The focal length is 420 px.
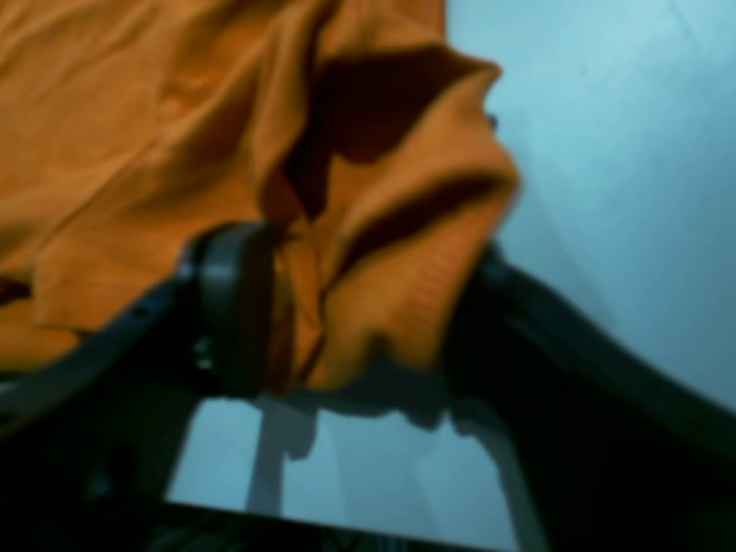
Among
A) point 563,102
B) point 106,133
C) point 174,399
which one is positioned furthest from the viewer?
point 106,133

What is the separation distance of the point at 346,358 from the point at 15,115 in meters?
0.19

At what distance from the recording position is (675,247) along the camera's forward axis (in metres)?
0.10

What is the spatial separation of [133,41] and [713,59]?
0.18 metres

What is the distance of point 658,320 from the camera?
0.10 metres

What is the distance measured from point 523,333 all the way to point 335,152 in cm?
7.3

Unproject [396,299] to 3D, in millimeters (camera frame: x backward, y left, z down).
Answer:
(-87, -6, 5)

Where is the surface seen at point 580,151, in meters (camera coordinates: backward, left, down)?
(-0.111, -0.055, -0.032)

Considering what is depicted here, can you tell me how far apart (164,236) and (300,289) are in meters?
0.06

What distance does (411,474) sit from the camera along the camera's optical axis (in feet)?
0.41

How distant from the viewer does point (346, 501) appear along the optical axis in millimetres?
132

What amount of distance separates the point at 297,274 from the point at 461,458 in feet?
0.23

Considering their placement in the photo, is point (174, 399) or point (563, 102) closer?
point (174, 399)

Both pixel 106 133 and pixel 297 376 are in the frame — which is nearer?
pixel 297 376

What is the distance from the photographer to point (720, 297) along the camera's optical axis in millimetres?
100

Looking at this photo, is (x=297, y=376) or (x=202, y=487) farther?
(x=202, y=487)

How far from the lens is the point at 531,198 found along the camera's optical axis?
11.5 centimetres

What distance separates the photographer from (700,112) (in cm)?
10.2

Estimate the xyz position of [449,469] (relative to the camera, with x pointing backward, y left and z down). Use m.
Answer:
(-0.120, -0.023, 0.055)

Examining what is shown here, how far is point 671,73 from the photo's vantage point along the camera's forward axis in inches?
4.11

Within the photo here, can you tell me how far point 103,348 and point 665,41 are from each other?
0.463 ft

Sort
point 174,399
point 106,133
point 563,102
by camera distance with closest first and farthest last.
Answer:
1. point 174,399
2. point 563,102
3. point 106,133

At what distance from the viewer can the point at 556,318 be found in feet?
0.24
